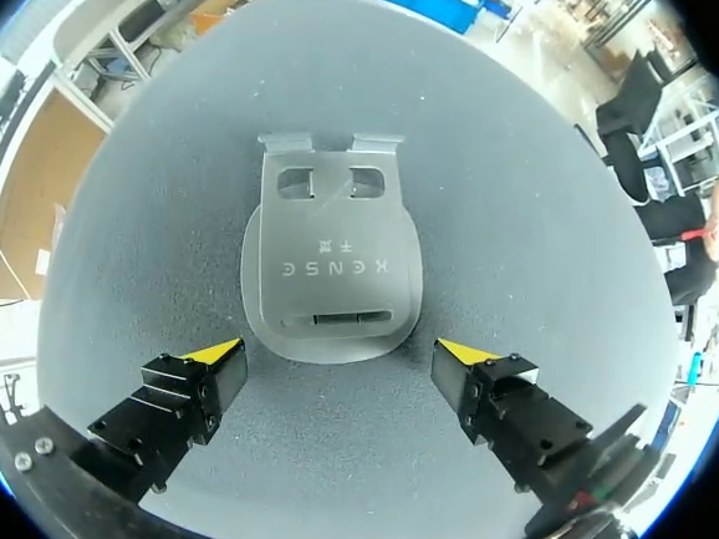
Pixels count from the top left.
### Does the grey metal phone stand fit in 16 centimetres of space side to side? Write 1 for yes and 0 for no.
1

